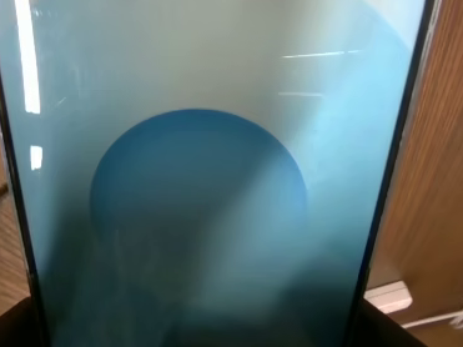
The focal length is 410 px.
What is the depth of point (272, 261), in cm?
8.1
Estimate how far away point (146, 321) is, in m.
0.088
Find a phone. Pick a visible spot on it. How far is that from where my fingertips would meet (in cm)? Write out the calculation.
Where the fingertips would meet: pixel (195, 319), depth: about 9.5 cm
Phone: pixel (202, 73), depth: about 6.6 cm
Forward = object depth - fingertip depth = 6.6 - 9.5 = -2.9 cm
Right of the fingertips: about 0.2 cm
Down from the fingertips: about -5.0 cm
Distance = sqrt(forward^2 + right^2 + down^2) = sqrt((-2.9)^2 + 0.2^2 + (-5.0)^2) = 5.8 cm
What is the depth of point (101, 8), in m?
0.063
